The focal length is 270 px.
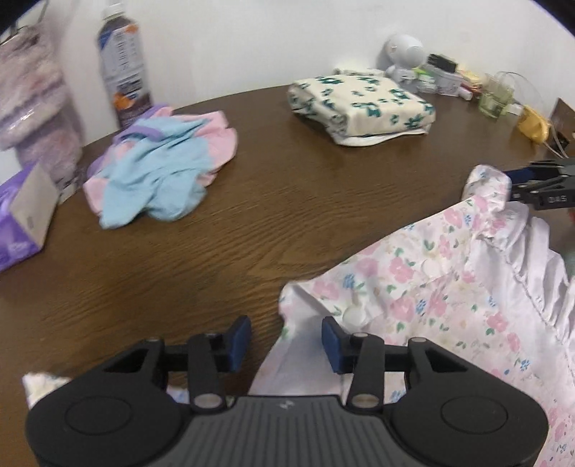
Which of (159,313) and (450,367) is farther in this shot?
(159,313)

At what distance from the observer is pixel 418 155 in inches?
11.57

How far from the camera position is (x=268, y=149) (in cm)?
28.4

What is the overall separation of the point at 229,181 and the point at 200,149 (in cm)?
4.8

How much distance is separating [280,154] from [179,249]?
15.4cm

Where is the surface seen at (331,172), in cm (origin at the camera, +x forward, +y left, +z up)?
(26.2, -4.5, 8.9)

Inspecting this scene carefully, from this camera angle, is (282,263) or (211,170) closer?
(282,263)

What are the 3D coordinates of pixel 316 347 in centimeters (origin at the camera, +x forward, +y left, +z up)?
(15.0, -1.7, -5.2)

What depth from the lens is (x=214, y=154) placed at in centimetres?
25.5

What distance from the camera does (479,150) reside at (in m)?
0.33

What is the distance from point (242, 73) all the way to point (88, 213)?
34.7 centimetres

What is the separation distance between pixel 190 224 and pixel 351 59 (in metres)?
0.49

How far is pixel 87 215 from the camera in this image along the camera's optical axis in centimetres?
22.7

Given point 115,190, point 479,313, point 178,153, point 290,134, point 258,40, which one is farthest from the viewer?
point 258,40

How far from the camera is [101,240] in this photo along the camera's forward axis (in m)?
0.21

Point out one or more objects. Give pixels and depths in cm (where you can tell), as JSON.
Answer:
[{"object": "glass", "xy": [498, 101]}, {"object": "bottle", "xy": [124, 65], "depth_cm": 23.1}, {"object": "purple tissue pack", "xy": [22, 223]}, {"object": "pink floral garment", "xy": [431, 287], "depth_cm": 16.8}, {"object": "brown table", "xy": [252, 223], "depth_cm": 22.0}]

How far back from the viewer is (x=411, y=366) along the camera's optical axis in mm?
81

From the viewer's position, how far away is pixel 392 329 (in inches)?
6.02
